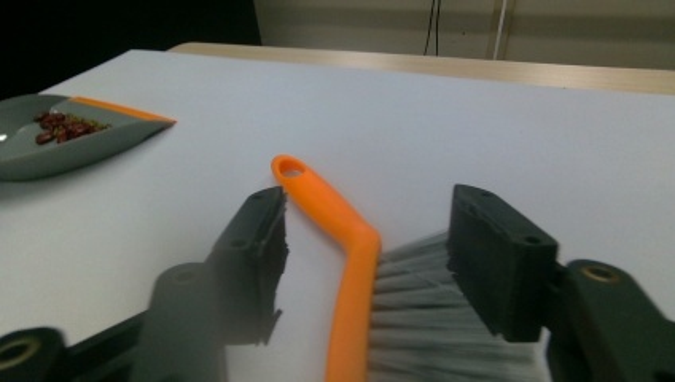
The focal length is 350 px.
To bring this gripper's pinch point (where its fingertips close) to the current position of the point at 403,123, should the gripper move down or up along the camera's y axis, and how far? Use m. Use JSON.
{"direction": "up", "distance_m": 0.062}

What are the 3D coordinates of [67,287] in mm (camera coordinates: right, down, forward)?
(-154, 56, 197)

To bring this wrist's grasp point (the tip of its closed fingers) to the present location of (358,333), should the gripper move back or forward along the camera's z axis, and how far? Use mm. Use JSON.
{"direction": "forward", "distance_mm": 39}

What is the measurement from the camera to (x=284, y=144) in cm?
28.5

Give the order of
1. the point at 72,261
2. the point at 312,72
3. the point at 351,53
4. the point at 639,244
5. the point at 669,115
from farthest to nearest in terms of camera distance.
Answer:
the point at 351,53 → the point at 312,72 → the point at 669,115 → the point at 72,261 → the point at 639,244

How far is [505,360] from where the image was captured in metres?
0.13

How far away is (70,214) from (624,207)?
0.36 m

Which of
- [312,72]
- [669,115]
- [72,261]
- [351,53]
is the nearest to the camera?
[72,261]

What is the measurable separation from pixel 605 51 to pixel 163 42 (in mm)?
1376

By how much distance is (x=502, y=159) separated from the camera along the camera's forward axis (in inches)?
9.38

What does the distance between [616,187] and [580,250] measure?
0.203 feet

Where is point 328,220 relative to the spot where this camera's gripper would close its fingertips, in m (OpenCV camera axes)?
(-0.014, 0.011, 0.091)

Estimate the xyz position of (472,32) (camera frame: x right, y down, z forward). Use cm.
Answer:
(49.6, -57.9, 126.3)

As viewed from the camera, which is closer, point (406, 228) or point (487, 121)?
point (406, 228)

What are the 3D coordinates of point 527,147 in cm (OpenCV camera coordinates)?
(13.6, -3.1, 24.5)

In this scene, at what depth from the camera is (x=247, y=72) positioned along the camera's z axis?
414 millimetres

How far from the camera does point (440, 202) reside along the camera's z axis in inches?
8.41

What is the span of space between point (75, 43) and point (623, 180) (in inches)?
38.31

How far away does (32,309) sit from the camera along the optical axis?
0.19 m

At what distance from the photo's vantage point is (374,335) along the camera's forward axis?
0.497ft

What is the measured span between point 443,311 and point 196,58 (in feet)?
1.53

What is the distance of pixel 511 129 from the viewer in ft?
0.86

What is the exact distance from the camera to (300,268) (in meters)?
0.19

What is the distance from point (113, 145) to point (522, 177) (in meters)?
0.32

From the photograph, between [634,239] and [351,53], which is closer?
[634,239]

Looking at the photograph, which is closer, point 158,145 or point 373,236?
point 373,236

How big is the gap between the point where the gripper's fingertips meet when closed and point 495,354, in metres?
0.08
